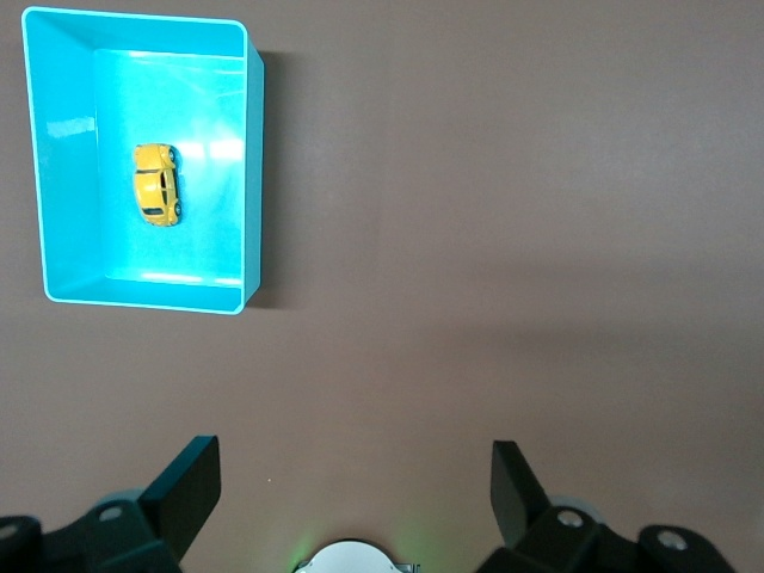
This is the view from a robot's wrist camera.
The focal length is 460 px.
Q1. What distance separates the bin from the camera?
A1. 56.9 centimetres.

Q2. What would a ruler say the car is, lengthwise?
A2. 10.5 centimetres.

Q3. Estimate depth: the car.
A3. 58.7 centimetres.

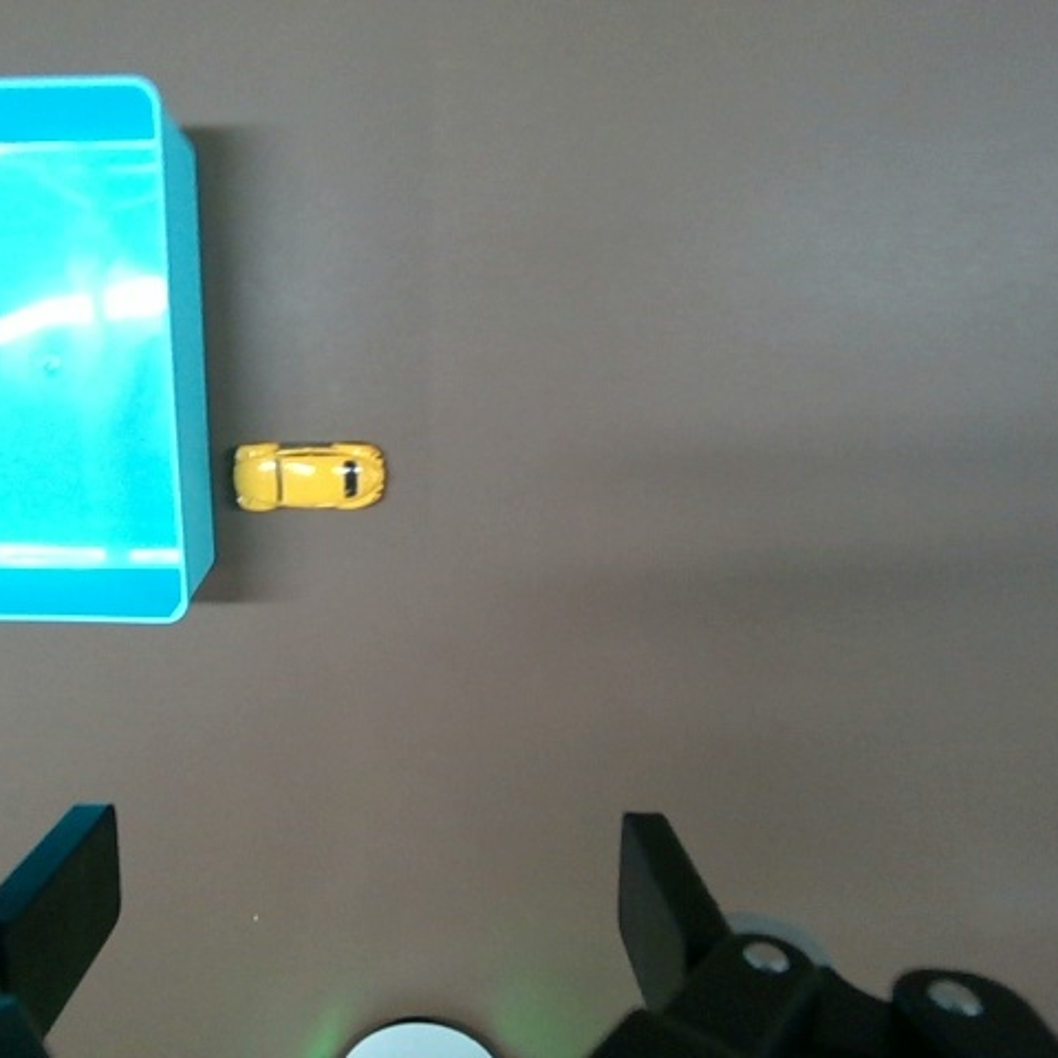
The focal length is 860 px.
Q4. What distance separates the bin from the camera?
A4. 54.6 centimetres.

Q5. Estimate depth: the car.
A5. 59.3 centimetres.

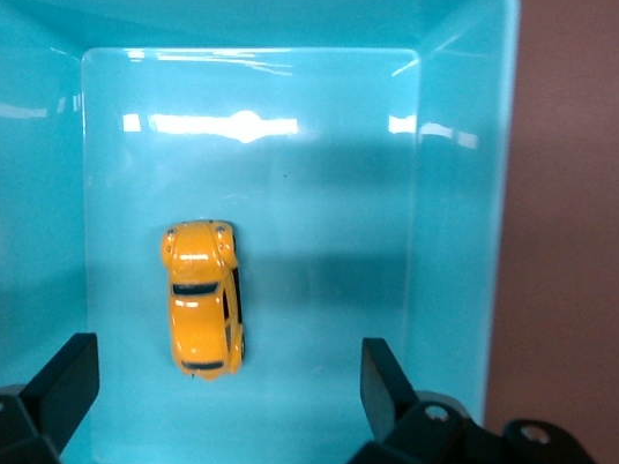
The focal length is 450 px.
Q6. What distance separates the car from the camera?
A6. 27.3 centimetres.

